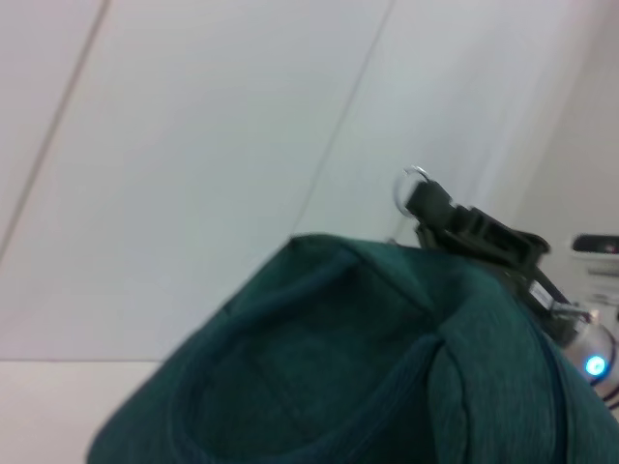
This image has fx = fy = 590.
1. Distance of the point at 553,107 from the lens?
(A) 31.8 cm (B) 68.4 cm (C) 316.0 cm (D) 147.0 cm
(D) 147.0 cm
2. Distance of the point at 184,80 from the lens?
(A) 188.0 cm (B) 98.7 cm (C) 51.8 cm (D) 27.2 cm
(C) 51.8 cm
3. Distance of the point at 548,145 from the lens?
(A) 293.2 cm (B) 156.4 cm (C) 83.4 cm (D) 549.7 cm
(B) 156.4 cm
